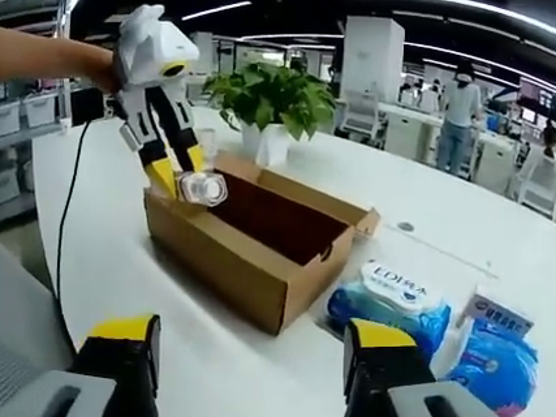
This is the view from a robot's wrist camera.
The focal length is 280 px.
<question>Is the point at (406, 140) nearer than 200 centimetres to the camera or not?</question>
<answer>no</answer>
<question>The point at (328, 43) is how far from the camera in cm? Round it. Write numbers in words.</question>
<answer>five hundred eighteen centimetres</answer>
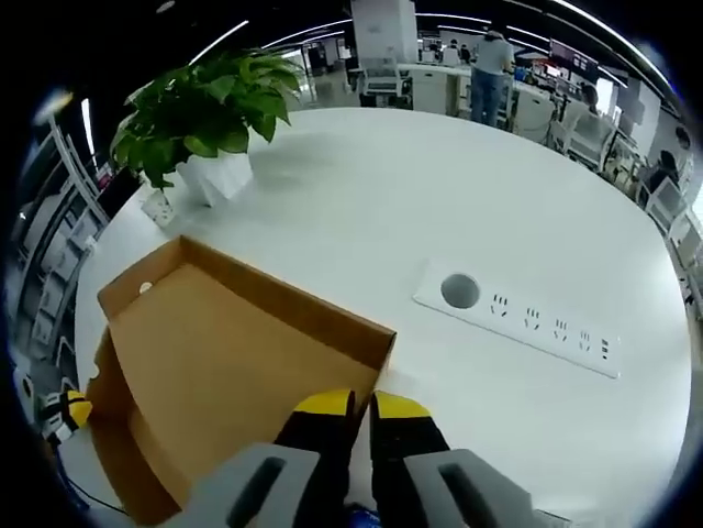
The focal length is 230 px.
<question>Is the point at (548, 342) nearer than 10 centimetres to the camera or not?</question>
<answer>no</answer>
<question>The point at (548, 306) is how far from the camera in cm? Round it. Write numbers in words.</question>
<answer>twenty centimetres</answer>
